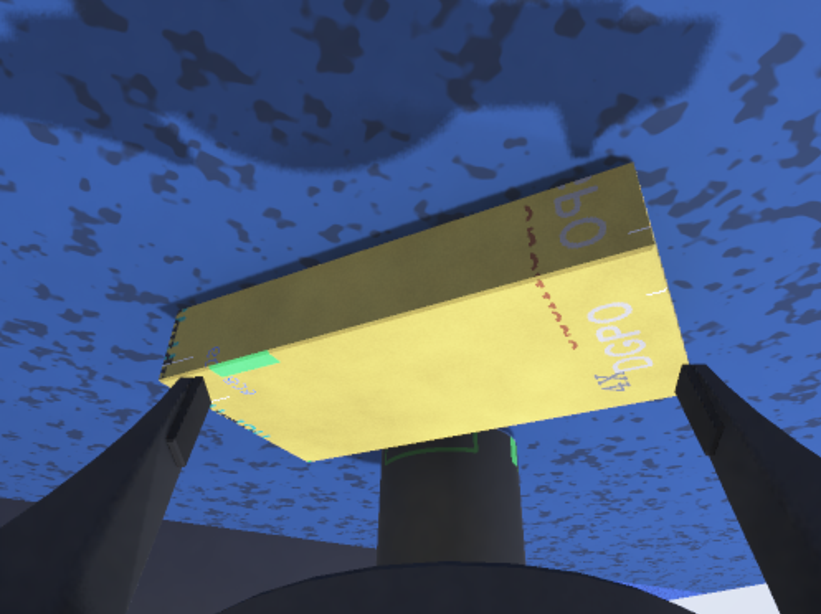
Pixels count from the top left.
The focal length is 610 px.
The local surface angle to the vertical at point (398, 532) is 0°.
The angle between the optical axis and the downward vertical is 56°.
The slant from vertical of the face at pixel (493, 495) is 0°.
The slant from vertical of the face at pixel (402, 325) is 89°.
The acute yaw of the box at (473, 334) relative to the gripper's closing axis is 25°.
